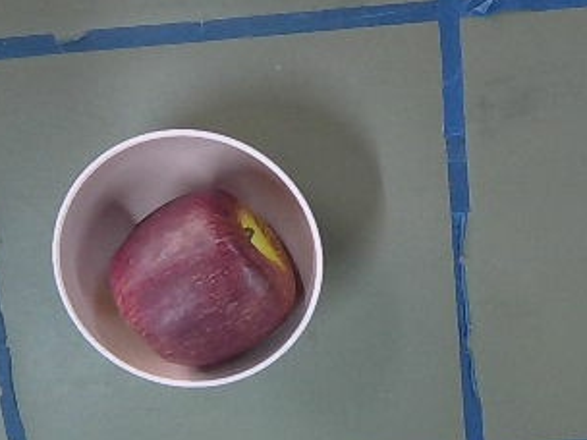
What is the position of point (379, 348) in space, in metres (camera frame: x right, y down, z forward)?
(0.045, 0.067, 0.465)

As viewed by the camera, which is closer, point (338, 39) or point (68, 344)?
point (338, 39)

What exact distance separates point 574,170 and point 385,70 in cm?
10.6

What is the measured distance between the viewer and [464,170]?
43.8cm

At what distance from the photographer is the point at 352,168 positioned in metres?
0.445

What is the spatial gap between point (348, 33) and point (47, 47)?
144 millimetres

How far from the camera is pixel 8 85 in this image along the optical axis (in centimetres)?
45.2

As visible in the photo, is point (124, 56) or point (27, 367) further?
point (27, 367)

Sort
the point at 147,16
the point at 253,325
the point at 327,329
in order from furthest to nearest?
the point at 327,329 → the point at 147,16 → the point at 253,325

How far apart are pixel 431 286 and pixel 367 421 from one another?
82mm

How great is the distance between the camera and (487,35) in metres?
0.422

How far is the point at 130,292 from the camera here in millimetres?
407

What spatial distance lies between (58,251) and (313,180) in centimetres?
12.3

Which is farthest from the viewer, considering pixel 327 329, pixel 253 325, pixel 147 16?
pixel 327 329

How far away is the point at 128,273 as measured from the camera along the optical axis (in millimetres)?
407

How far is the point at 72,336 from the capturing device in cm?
48.0

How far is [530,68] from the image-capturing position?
423mm

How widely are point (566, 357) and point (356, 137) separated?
0.159 meters

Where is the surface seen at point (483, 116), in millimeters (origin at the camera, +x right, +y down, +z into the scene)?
(93, -51, 431)

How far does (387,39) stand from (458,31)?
3.4 centimetres

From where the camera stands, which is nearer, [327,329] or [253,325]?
[253,325]

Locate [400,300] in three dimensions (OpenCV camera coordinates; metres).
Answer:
(0.055, 0.041, 0.458)

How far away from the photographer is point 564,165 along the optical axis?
43.2 centimetres
